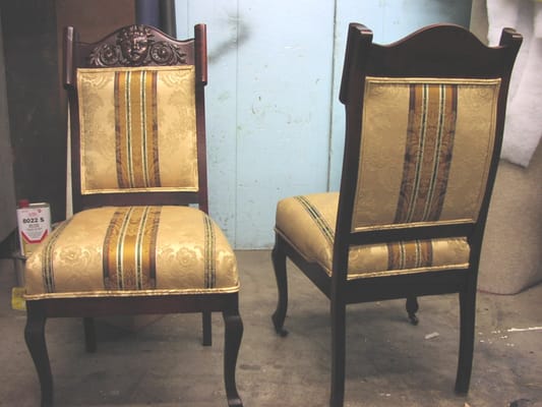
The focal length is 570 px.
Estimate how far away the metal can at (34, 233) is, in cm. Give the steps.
Endpoints: (21, 206), (26, 257)
Real span ~ 17.8 cm
Apparent span = sqrt((26 - 21)**2 + (257 - 206)**2) = 51 px
Depth = focal length * real span / apparent span = 570 * 17.8 / 51 = 198.9 cm
